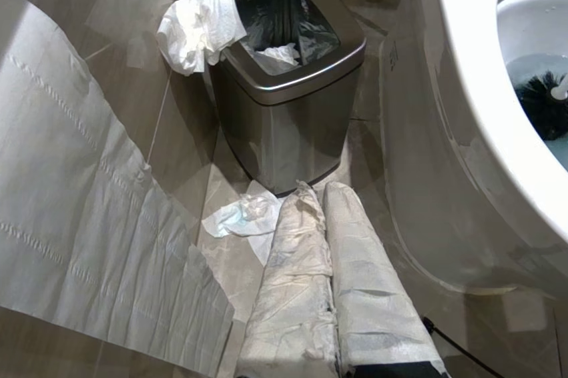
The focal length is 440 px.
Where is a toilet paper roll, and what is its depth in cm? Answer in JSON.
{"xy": [13, 212], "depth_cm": 16.1}
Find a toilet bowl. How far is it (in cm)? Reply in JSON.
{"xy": [567, 219], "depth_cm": 32.7}
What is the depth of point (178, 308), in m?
0.378
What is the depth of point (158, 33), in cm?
51.9
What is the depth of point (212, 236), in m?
0.803
